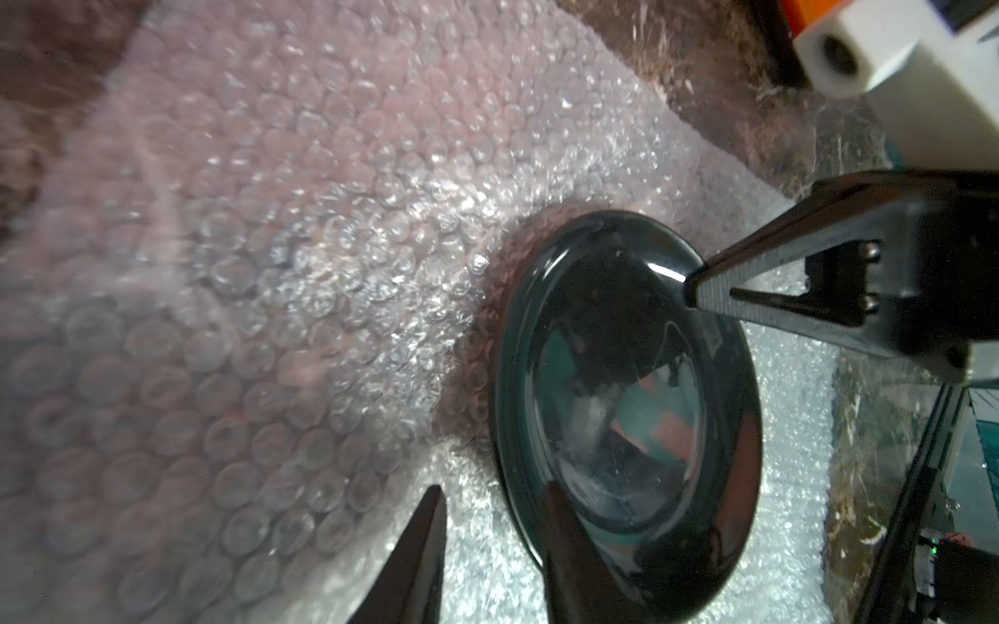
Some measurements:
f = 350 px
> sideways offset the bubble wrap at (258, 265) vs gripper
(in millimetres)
68 left
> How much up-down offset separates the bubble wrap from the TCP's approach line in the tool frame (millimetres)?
51 up
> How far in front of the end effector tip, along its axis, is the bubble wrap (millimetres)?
33
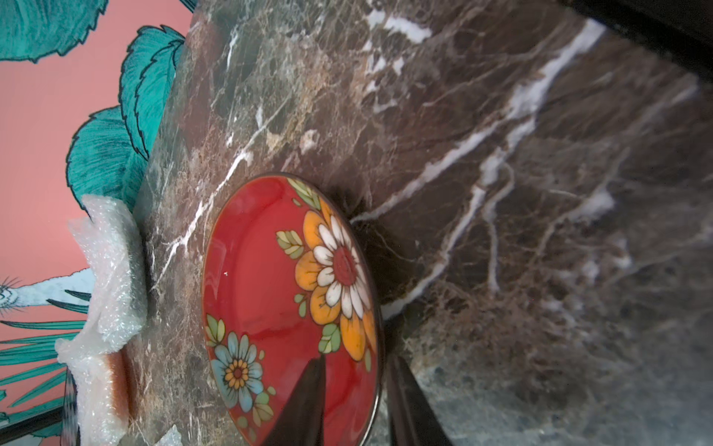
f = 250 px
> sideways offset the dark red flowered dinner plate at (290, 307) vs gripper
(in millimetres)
39 left
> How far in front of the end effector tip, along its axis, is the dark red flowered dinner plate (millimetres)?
54
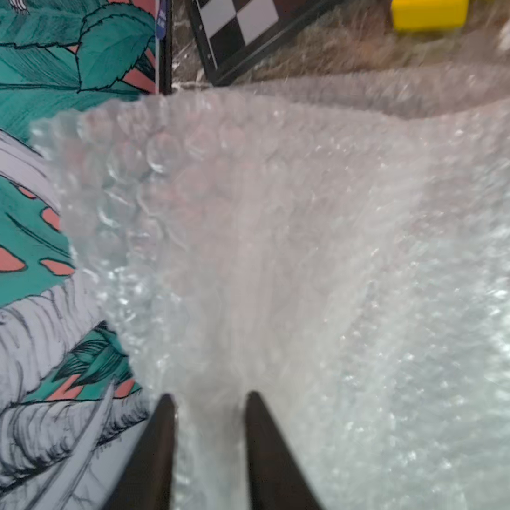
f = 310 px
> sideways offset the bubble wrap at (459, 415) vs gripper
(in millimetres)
157 right
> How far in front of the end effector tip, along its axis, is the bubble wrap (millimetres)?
64
